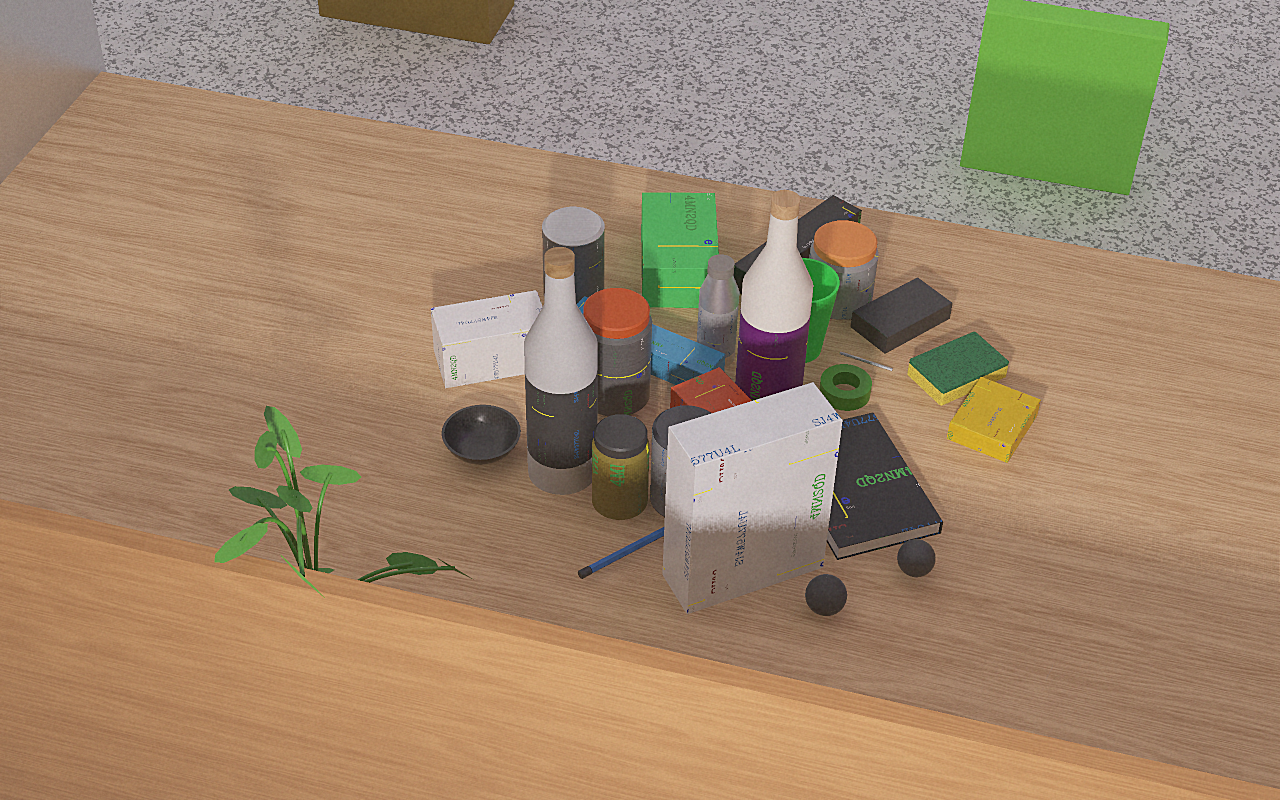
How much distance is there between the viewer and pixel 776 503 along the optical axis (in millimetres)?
1811

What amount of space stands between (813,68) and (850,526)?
6.864 feet

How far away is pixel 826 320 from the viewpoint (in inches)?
83.15

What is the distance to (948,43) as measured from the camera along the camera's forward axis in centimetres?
393.0

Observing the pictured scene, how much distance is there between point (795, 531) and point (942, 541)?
0.190 m

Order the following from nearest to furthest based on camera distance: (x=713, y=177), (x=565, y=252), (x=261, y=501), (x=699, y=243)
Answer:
(x=261, y=501), (x=565, y=252), (x=699, y=243), (x=713, y=177)

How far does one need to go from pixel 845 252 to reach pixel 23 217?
1.042 meters

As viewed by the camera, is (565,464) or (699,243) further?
(699,243)

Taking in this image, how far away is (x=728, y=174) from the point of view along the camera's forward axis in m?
3.570

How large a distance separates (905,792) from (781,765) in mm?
101

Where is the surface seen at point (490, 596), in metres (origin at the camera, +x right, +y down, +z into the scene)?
(-0.154, 0.202, 1.880)

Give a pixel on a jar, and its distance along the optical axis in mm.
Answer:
(621, 349), 2000 mm

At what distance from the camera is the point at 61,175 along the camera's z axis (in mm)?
2391

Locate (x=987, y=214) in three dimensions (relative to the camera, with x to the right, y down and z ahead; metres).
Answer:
(0.664, -0.354, 3.492)

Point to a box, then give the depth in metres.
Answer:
(901, 315), 2.176 metres

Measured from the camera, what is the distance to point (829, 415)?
1.773 meters

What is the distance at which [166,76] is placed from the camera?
378.1 cm

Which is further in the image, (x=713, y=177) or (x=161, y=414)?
(x=713, y=177)

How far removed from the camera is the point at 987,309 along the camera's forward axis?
2.229m
